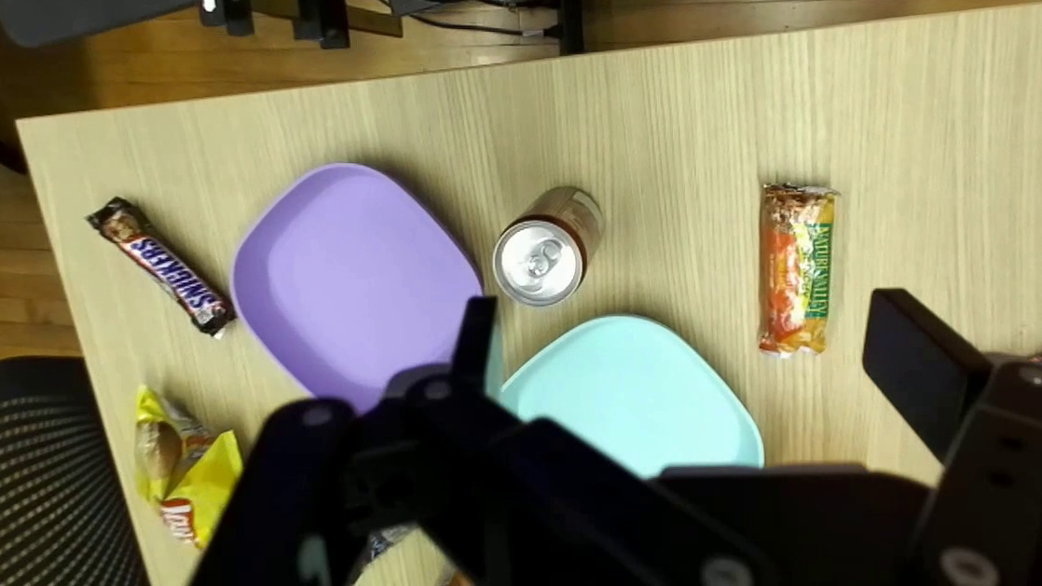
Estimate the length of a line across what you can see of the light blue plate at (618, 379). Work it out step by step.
Real size ≈ 17.7 cm
Edge pixels: (543, 348), (762, 454)
Apparent size = √((762 - 543)² + (454 - 348)²) = 243 px
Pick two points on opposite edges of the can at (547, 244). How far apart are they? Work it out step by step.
Real size ≈ 5.2 cm
Edge pixels: (519, 216), (581, 278)
Apparent size = √((581 - 519)² + (278 - 216)²) = 88 px
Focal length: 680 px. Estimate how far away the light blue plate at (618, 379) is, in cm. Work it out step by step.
Distance = focal length × real size / apparent size = 680 × 17.7 / 243 = 49.5 cm
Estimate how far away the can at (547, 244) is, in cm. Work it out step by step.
Distance = focal length × real size / apparent size = 680 × 5.2 / 88 = 40.2 cm
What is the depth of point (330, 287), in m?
0.549
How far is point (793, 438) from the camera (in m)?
0.514
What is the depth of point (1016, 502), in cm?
7.7
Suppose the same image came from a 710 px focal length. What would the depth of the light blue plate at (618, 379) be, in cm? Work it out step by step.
Distance = focal length × real size / apparent size = 710 × 17.7 / 243 = 51.7 cm
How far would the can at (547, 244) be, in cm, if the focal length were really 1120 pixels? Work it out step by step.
Distance = focal length × real size / apparent size = 1120 × 5.2 / 88 = 66.2 cm
